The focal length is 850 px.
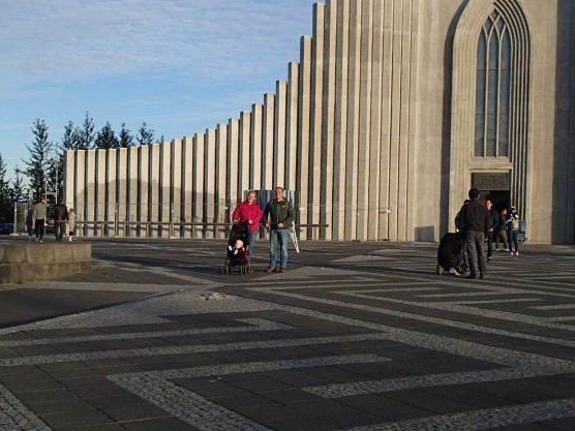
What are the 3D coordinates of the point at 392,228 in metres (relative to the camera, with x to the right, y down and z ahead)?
(5.46, 0.71, 44.29)

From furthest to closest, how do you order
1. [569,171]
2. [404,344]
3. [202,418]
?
[569,171], [404,344], [202,418]

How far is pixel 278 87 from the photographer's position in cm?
4541

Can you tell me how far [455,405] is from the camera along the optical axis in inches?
223

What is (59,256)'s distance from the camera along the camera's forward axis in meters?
16.5

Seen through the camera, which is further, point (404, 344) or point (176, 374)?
point (404, 344)

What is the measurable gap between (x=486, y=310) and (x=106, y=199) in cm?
3907

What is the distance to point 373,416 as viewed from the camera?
5.37 metres

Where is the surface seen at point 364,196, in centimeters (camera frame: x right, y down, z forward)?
(399, -95, 4422)

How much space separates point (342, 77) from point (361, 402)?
3974cm

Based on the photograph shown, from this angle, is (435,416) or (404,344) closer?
(435,416)

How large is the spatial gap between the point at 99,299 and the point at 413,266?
1147cm

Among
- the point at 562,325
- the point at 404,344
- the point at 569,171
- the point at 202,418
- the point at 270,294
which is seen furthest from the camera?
the point at 569,171

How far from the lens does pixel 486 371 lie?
6.95m

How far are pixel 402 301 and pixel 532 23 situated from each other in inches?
1343

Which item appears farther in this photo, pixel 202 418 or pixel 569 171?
pixel 569 171

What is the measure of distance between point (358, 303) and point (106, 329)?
4232 millimetres

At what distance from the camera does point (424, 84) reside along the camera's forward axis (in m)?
45.0

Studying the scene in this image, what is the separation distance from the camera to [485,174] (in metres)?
44.0

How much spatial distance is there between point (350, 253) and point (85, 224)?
23874mm

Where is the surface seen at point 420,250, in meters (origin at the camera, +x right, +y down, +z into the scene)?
(5.13, 1.37, 32.87)

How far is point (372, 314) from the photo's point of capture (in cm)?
1093

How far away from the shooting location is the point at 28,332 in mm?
9203
